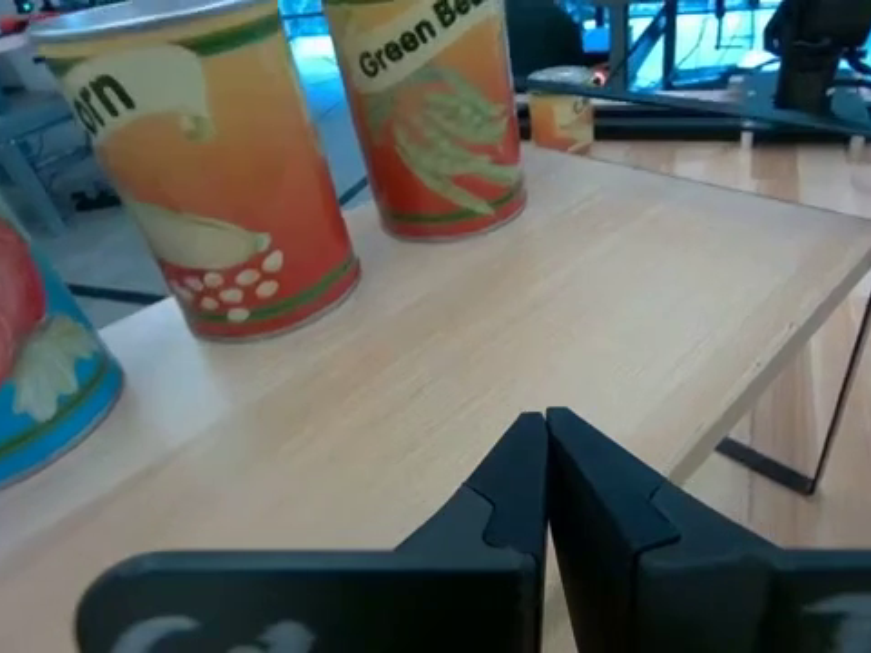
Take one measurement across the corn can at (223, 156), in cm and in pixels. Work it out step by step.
Actual size ≈ 6.0 cm
Edges: (117, 190), (313, 128)
Size in pixels = √((313 - 117)² + (190 - 128)²) = 206 px
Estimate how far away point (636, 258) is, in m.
0.214
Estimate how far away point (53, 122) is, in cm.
289.9
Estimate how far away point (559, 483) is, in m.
0.087
